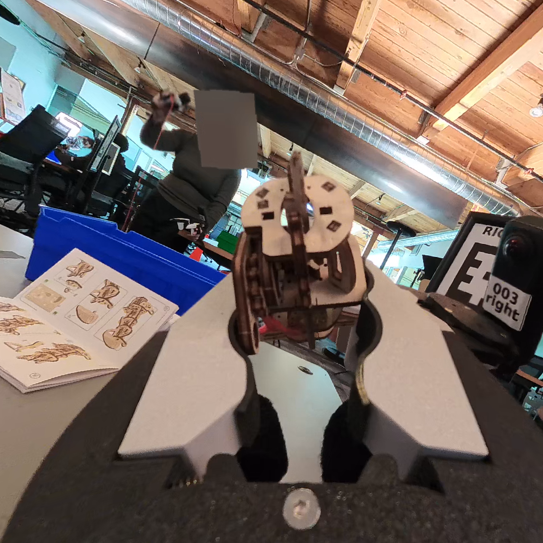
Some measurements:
**Question:** Which is the more distant of the blue bin at (x=119, y=251) and the open instruction booklet at (x=59, y=318)?
**Answer:** the blue bin

**Question:** Need depth of the partly built wooden model at (x=296, y=247) from the camera. Answer in cm.
**Answer:** approx. 9.6 centimeters

**Question:** Is the point at (x=454, y=21) in excess of 560 centimeters from the lens? Return a boolean.
**Answer:** false

